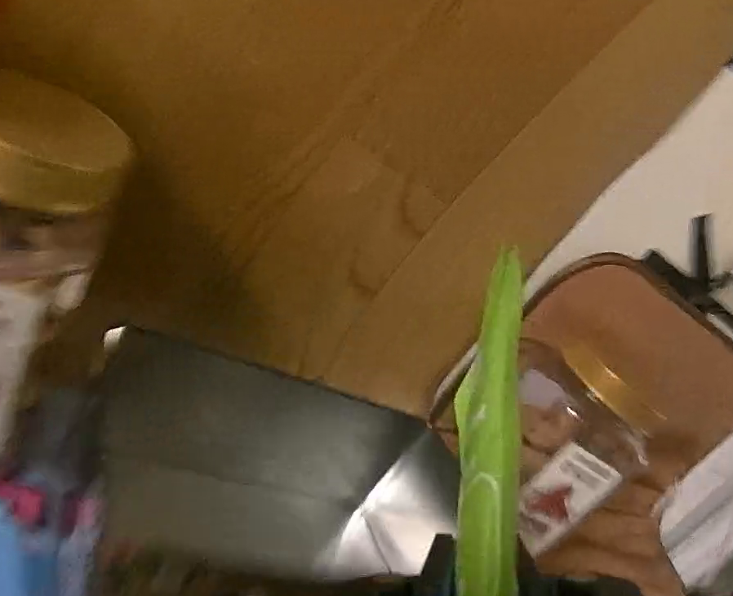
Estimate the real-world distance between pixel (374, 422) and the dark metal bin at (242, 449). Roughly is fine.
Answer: Roughly 8 centimeters in a straight line.
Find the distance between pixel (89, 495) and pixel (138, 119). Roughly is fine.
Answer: 20 centimeters
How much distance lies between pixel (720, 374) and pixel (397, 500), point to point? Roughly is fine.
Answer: It comes to 36 centimeters.
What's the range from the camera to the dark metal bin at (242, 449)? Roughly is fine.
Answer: 32 centimeters.
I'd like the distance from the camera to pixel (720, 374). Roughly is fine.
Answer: Close to 51 centimeters.
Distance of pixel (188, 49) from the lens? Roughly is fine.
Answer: I'd estimate 29 centimeters.
